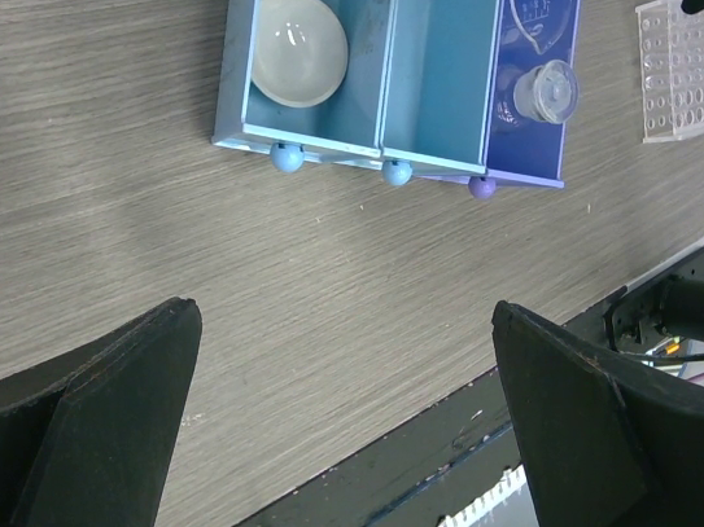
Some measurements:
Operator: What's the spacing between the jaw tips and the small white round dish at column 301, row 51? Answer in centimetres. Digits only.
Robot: 20.1
